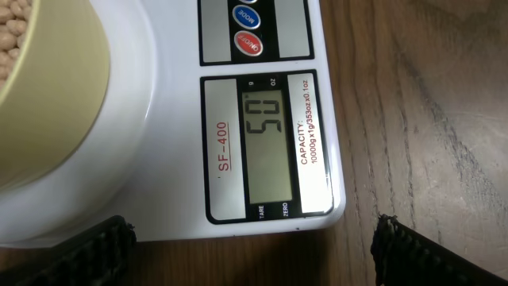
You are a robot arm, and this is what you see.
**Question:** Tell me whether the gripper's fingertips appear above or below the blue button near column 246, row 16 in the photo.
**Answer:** Below

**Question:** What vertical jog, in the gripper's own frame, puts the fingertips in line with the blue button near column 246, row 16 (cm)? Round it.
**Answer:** 7 centimeters up

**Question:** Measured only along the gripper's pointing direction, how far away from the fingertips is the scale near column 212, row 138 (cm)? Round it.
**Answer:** Approximately 4 centimeters

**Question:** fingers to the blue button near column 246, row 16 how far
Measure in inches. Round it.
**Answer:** Approximately 4 inches

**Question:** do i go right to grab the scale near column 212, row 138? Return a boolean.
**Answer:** False

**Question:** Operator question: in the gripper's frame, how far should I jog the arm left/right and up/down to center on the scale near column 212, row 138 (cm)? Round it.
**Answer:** 2 centimeters left, 2 centimeters up

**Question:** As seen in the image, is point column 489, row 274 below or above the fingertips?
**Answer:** Below

